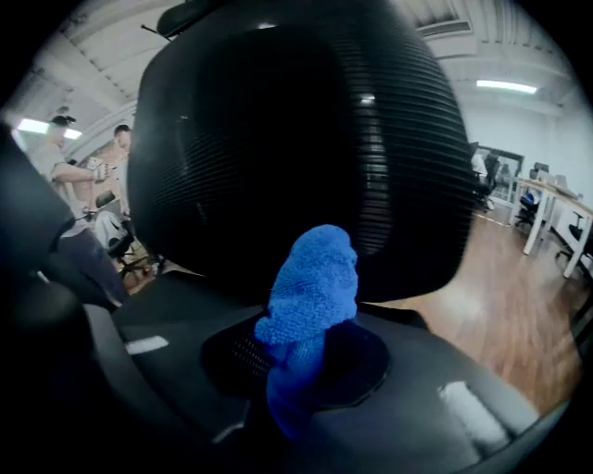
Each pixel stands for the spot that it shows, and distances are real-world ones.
Tell me the distance between point <410, 300> and point <420, 304>.

about 58 mm

is the camera less than 1300 mm away from point <420, 304>
(Y/N)

Y

Camera-to-point <410, 300> range?

about 617 mm

